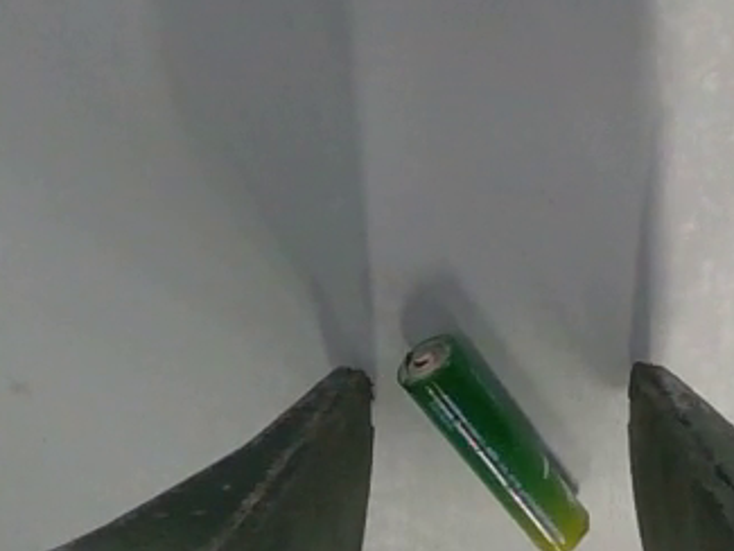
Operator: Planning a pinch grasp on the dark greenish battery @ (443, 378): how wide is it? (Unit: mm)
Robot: Looks like 11 mm.
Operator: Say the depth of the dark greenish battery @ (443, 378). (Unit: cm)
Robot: Looks like 14.2 cm.
